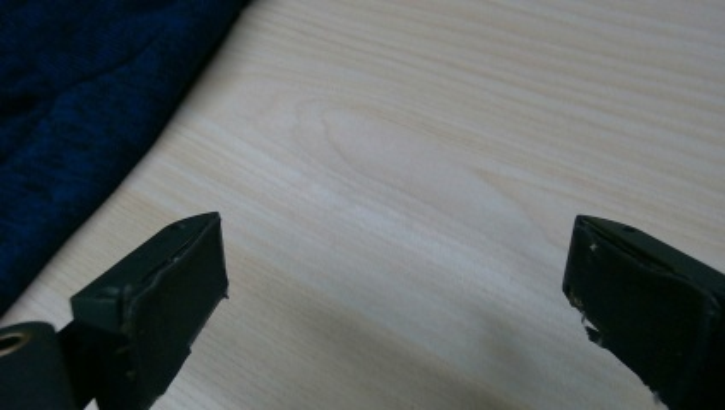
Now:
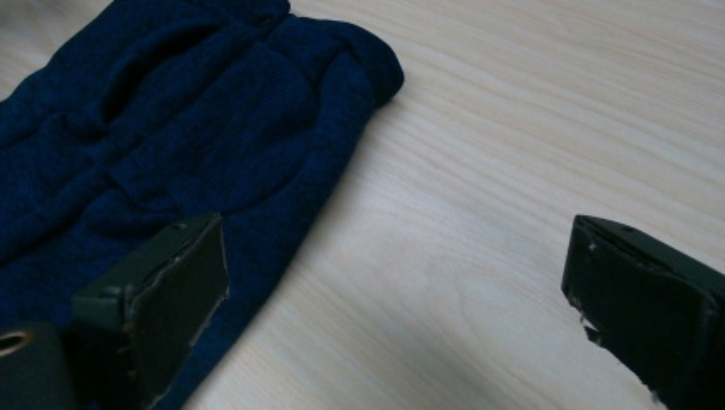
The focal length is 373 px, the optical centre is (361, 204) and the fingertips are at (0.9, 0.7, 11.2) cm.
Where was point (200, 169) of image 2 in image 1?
[67, 45]
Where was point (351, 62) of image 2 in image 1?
out of view
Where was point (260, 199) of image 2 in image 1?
[127, 58]
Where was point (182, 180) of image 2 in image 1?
[49, 55]
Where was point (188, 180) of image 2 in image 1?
[56, 54]
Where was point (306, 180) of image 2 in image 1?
[169, 35]
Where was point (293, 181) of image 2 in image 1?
[157, 38]
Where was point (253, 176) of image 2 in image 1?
[120, 40]
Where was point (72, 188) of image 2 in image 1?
out of view
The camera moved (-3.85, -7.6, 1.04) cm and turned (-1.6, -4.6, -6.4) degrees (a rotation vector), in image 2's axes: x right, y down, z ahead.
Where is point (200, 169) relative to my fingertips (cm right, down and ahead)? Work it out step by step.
Match in image 1: (67, 45)
Lens distortion: small
Without the rotation = (67, 45) rotated by (1.6, 4.6, 6.4) degrees = (128, 13)
Disparity in y = 13 - 169 = -156 px
Pixels from centre = 13 - 204 = -191 px
Depth = (focal length * move down - pixels from centre * move ahead) / disparity = (373 * (-7.6) - (-191) * 1.04) / (-156) = (-2834.8 - (-198.64)) / (-156) = -2636.16 / (-156) = 16.9 cm
Right of the camera = (x - centre x) * depth / focal length = (200 - 361) * 16.9 / 373 = -7.3 cm
Down from the camera = (y - centre y) * depth / focal length = (169 - 204) * 16.9 / 373 = -1.6 cm
From the fingertips = (right, down, depth) - fingertips = (-7.3, -1.6, 16.9) - (0.9, 0.7, 11.2) = (-8.2, -2.3, 5.7) cm
Would closing now pinch that exact spot? no
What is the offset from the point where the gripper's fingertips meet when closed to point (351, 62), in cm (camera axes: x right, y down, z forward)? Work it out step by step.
Match in image 1: out of view, so can't triangulate
Depth ≈ 17.7 cm
Right of the camera = (x - centre x) * depth / focal length = (351 - 361) * 17.7 / 373 = -0.5 cm
Down from the camera = (y - centre y) * depth / focal length = (62 - 204) * 17.7 / 373 = -6.7 cm
From the fingertips = (right, down, depth) - fingertips = (-0.5, -6.7, 17.7) - (0.9, 0.7, 11.2) = (-1.4, -7.4, 6.5) cm
Would closing now pinch that exact spot? no
